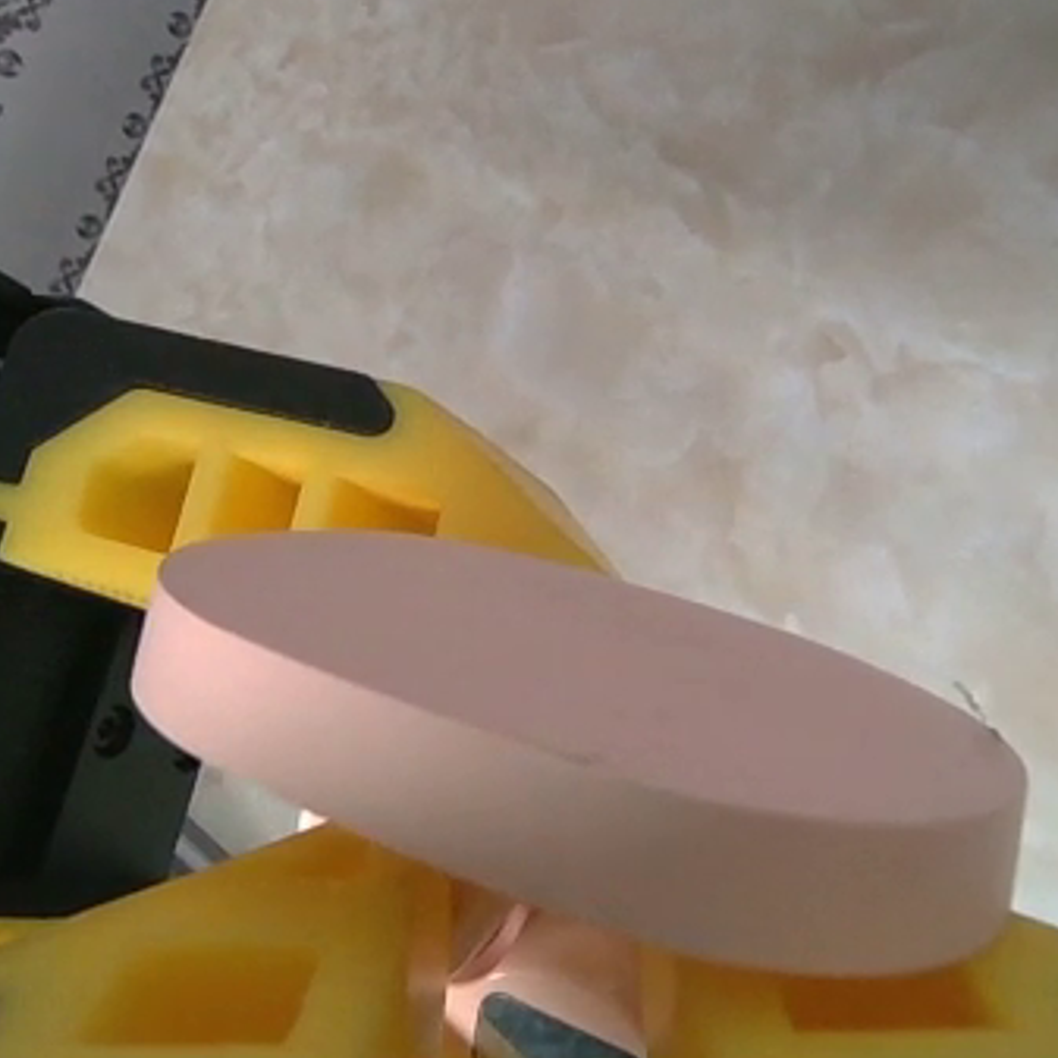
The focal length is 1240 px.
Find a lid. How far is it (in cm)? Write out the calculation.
Position in the image: (566, 723)
Opposite edges: (151, 609), (1011, 879)
Apparent size = sqrt((1011 - 151)^2 + (879 - 609)^2) = 901 px
Real size: about 5.2 cm
Depth = focal length * real size / apparent size = 1240 * 5.2 / 901 = 7.2 cm
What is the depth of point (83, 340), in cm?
12.1
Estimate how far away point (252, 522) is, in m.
0.117
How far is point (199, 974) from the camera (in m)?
0.071
